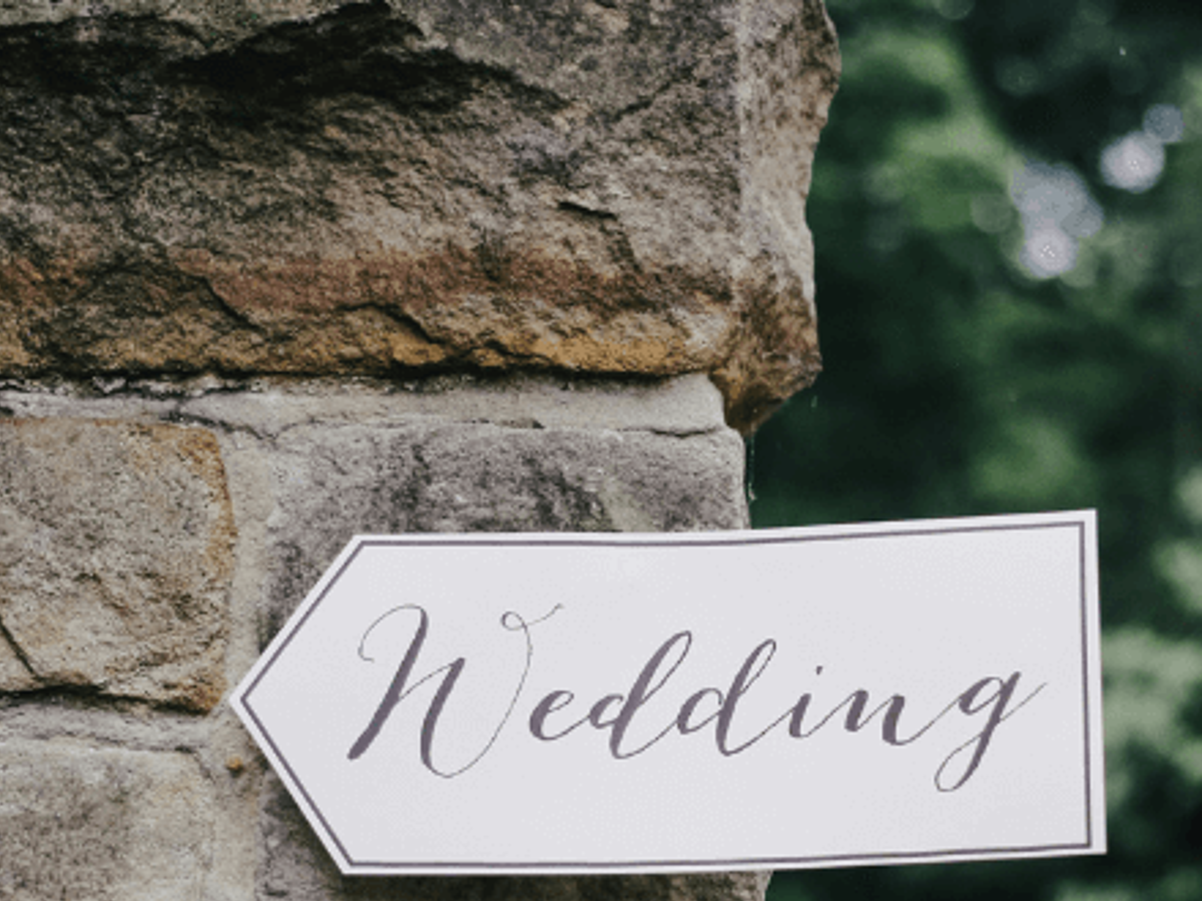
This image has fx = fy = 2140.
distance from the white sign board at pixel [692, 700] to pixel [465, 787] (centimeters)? Roughly 8 cm.
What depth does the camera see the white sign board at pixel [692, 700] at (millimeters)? Roughly 713 mm.
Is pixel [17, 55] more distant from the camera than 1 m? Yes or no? No.
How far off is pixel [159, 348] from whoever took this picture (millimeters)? Roughly 743 mm.
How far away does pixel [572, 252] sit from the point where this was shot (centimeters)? Roughly 73 cm.
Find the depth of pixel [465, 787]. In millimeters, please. Roughly 708 mm.
